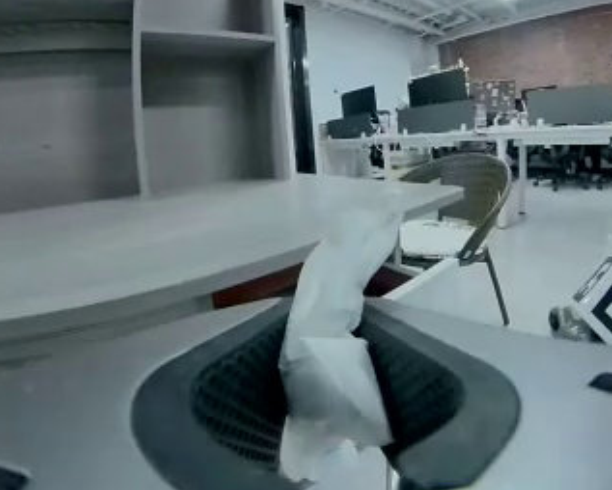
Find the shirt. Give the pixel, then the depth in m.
No shirt in this image
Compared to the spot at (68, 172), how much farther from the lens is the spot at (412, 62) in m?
~3.794 m
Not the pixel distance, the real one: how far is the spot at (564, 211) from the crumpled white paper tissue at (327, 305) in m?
~3.190 m
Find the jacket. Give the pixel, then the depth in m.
Can't see any jacket
